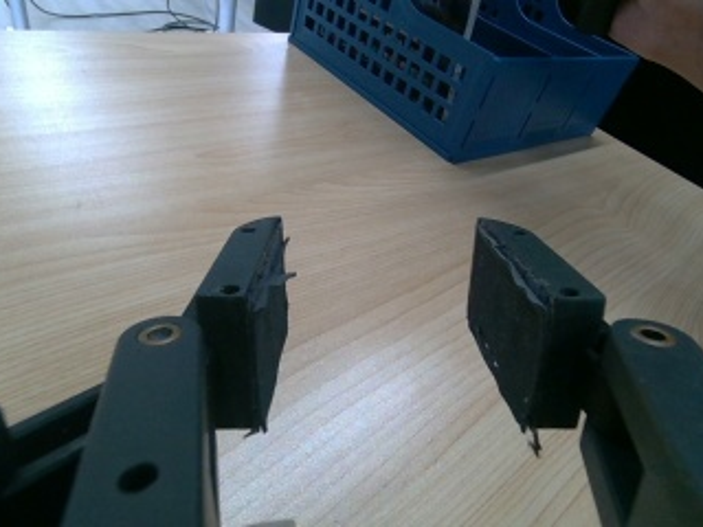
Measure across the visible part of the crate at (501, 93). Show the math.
Physical size ≈ 29.0 cm
Edges: (341, 81), (625, 81)
Size in the image = 625 - 341 = 284 px
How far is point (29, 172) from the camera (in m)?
0.26
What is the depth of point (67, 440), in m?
0.07
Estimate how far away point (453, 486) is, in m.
0.19
